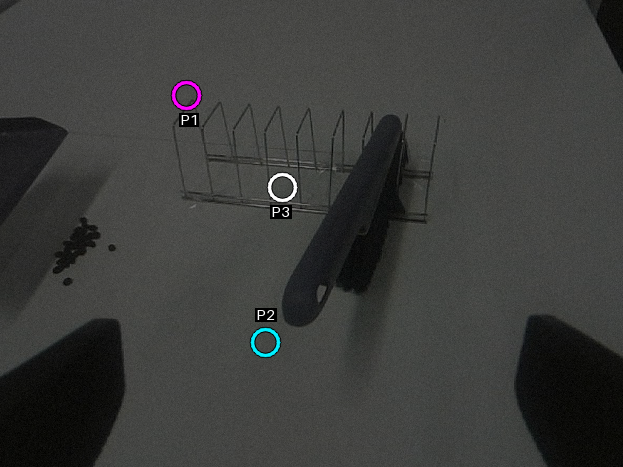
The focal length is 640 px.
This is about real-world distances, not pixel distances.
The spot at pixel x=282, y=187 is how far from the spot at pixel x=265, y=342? Roughly 19.7 cm.
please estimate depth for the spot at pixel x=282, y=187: 64.4 cm, roughly.
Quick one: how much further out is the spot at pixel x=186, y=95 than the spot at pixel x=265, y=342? I'd say 25.8 cm.
